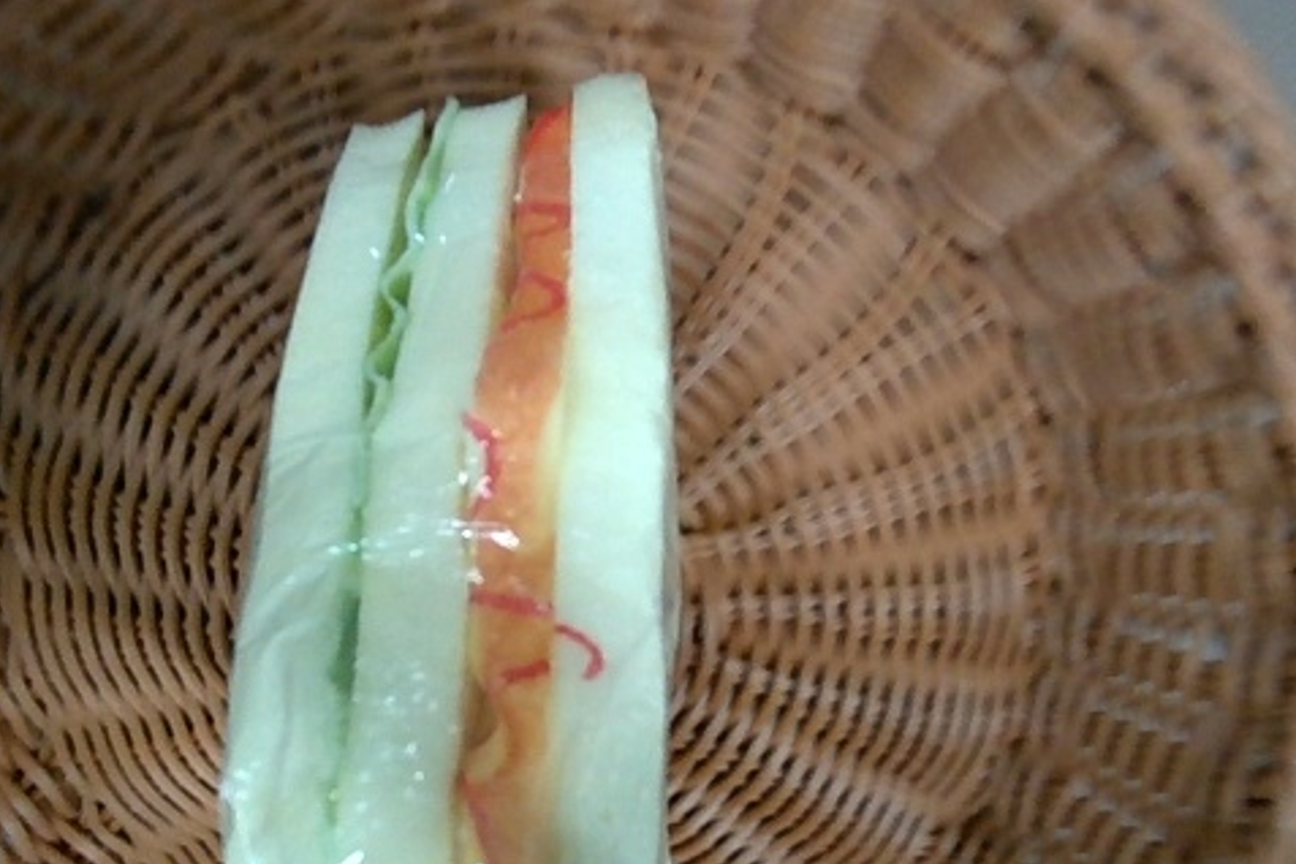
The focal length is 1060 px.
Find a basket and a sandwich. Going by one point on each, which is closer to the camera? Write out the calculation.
Basket: pixel (1044, 525), depth ~ 20.7 cm
Sandwich: pixel (446, 859), depth ~ 10.9 cm
Comparison: 10.9 < 20.7
Closer to the camera: sandwich
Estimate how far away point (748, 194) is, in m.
0.19
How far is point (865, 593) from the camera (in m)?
0.21
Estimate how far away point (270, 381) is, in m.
0.20
